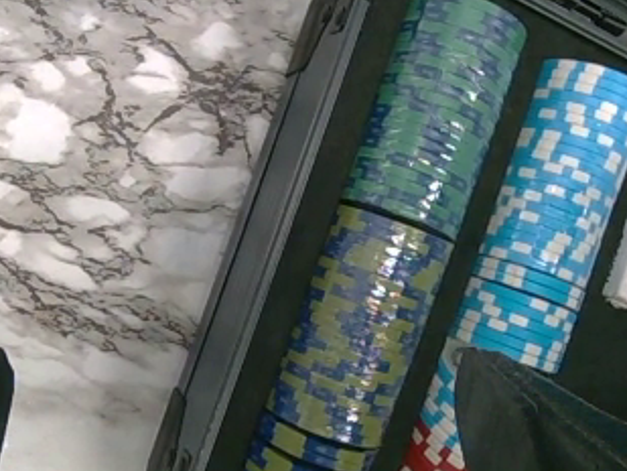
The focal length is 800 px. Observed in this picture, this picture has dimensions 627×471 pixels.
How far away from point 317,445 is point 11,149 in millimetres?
136

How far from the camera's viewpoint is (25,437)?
0.262 m

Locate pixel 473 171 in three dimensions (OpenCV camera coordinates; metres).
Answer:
(0.048, -0.019, 0.243)

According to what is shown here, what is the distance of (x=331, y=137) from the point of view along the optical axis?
9.54 inches

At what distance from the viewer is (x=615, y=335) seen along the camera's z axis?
0.283 metres

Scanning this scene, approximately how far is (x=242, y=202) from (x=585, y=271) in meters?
0.117

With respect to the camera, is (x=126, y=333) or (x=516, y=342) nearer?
(x=516, y=342)

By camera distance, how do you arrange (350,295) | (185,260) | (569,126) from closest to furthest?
(350,295)
(569,126)
(185,260)

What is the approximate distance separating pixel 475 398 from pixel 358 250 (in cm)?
10.1

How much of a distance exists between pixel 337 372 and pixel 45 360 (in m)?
0.103

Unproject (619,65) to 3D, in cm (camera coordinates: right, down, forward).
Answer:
(10.3, -5.7, 27.7)

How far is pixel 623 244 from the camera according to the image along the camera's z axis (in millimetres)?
279

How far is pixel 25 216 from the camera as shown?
0.843 ft

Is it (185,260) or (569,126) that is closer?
(569,126)

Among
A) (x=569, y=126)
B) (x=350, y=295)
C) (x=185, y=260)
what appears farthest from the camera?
(x=185, y=260)

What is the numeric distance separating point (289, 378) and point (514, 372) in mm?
117

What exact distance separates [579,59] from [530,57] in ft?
0.062

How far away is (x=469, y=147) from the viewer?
239 mm

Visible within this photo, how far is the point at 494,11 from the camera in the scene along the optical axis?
0.237 metres

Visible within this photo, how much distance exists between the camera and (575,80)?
0.257m

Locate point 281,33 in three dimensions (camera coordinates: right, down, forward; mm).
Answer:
(-12, -71, 284)

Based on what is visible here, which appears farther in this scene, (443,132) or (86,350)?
(86,350)

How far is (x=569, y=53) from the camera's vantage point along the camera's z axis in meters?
0.268
